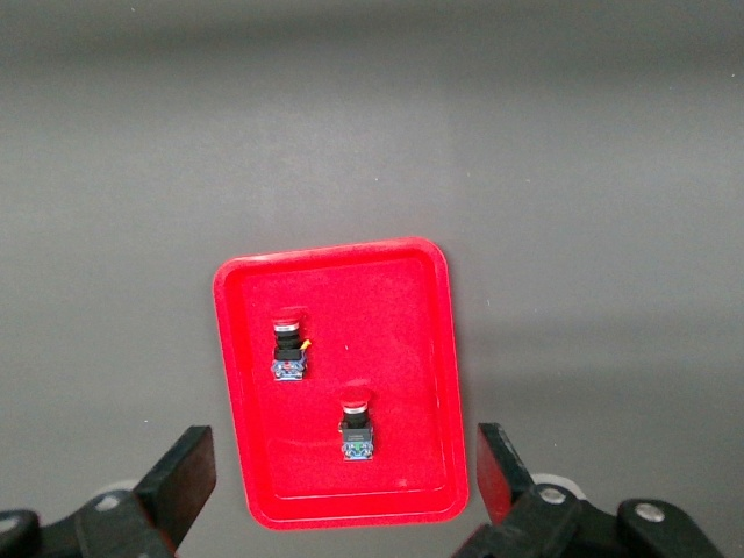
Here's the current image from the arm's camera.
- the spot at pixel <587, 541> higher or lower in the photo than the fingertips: lower
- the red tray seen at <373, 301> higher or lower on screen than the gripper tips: higher
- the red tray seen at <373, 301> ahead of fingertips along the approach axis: 36 cm
